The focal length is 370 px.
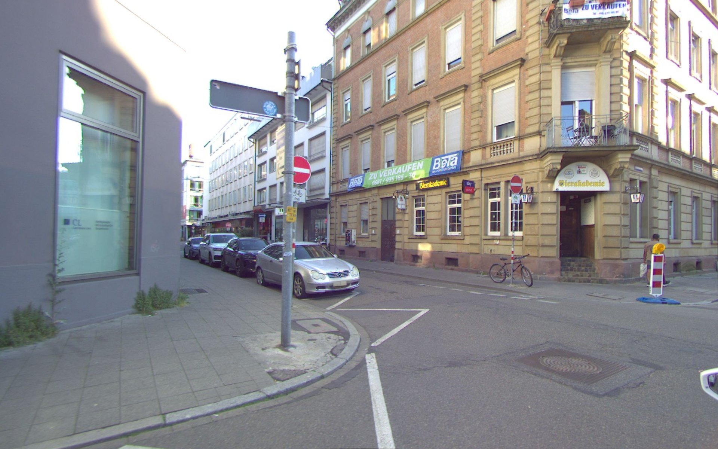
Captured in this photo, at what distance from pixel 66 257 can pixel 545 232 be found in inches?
539

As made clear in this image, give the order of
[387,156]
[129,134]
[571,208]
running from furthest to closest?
[387,156]
[571,208]
[129,134]

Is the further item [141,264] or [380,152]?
[380,152]

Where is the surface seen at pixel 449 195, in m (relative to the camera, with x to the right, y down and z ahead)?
(5.01, -1.73, 20.99)

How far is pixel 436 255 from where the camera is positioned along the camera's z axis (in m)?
17.8

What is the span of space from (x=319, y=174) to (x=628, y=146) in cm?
2086

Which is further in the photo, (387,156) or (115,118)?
(387,156)

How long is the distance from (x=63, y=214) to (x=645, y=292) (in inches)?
541

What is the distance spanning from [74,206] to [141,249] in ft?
4.01

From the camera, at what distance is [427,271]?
617 inches

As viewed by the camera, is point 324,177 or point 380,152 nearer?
point 380,152

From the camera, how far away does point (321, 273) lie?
9565 millimetres

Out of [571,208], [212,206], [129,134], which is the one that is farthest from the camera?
[212,206]

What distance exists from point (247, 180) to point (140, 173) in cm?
3969

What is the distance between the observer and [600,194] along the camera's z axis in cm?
1316

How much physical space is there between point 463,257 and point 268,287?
956 centimetres

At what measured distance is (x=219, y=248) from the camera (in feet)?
61.8

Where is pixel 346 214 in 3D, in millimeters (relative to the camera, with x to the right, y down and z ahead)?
(-1017, -841, 25141)

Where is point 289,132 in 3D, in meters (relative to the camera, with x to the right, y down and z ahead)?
(-0.99, -1.25, 5.06)

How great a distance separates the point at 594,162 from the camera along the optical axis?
13201 mm

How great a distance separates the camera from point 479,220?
1582 cm

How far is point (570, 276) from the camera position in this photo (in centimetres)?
1302

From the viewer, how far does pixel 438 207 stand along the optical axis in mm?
17905
